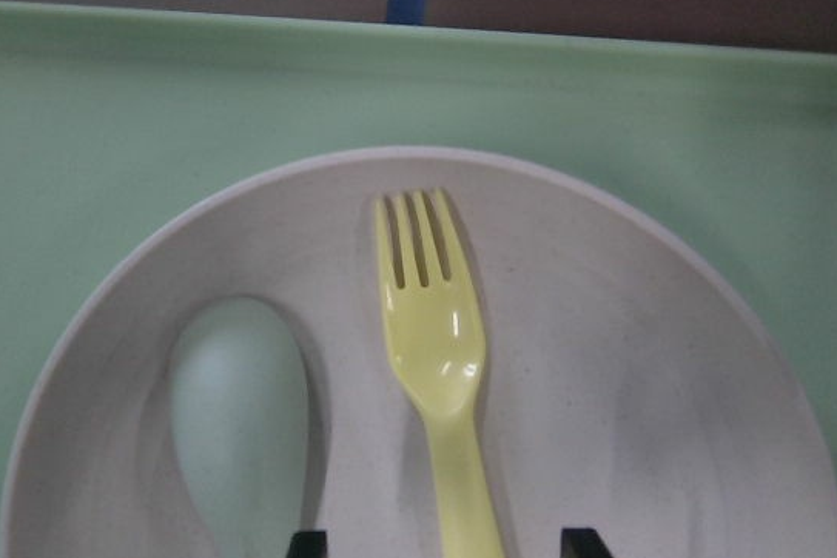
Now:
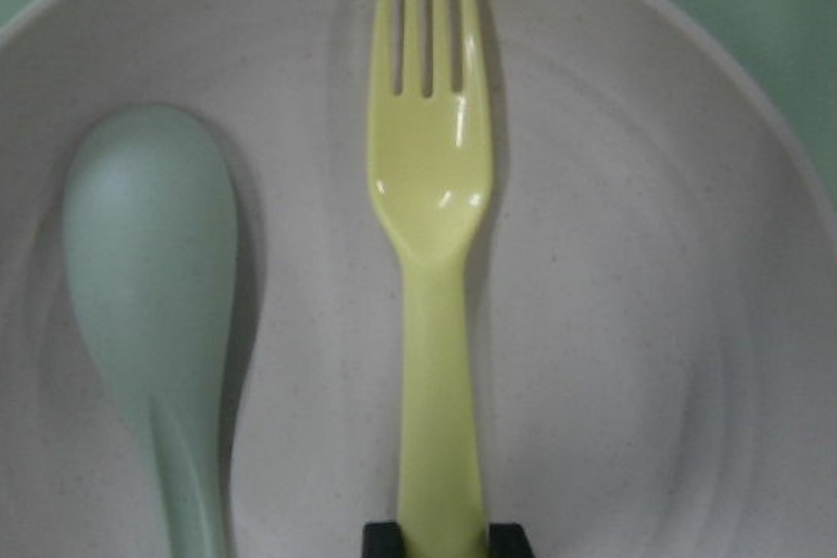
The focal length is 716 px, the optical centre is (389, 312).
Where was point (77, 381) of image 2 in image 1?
[180, 522]
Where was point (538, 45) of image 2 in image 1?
[543, 243]
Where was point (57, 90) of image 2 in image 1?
[166, 295]
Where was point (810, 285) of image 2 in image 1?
[781, 428]
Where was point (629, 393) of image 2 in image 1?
[640, 518]
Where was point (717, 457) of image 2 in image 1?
out of view
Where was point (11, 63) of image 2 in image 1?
[133, 283]
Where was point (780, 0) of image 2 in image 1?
[741, 189]
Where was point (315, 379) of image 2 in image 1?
[375, 515]
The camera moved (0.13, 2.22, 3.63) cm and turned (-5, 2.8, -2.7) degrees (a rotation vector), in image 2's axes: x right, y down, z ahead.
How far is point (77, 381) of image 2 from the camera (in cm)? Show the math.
Same point in image 1: (180, 522)
Lens distortion: small
Corrected for the turn = (180, 522) rotated by (5, -2.8, 2.7) degrees = (138, 448)
Shift in y = 448 − 381 = 67 px
Pixels from centre = 448 − 312 = 136 px
Depth = (focal length × move down − pixels from centre × move ahead) / shift = (716 × 2.22 − 136 × 3.63) / 67 = (1589.52 − 493.68) / 67 = 1095.84 / 67 = 16.4 cm
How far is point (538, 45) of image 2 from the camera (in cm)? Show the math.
Same point in image 1: (543, 243)
Lens distortion: small
Corrected for the turn = (543, 243) rotated by (5, -2.8, 2.7) degrees = (513, 187)
Shift in y = 187 − 45 = 142 px
Pixels from centre = 187 − 312 = -125 px
Depth = (focal length × move down − pixels from centre × move ahead) / shift = (716 × 2.22 − (-125) × 3.63) / 142 = (1589.52 − (-453.75)) / 142 = 2043.27 / 142 = 14.4 cm
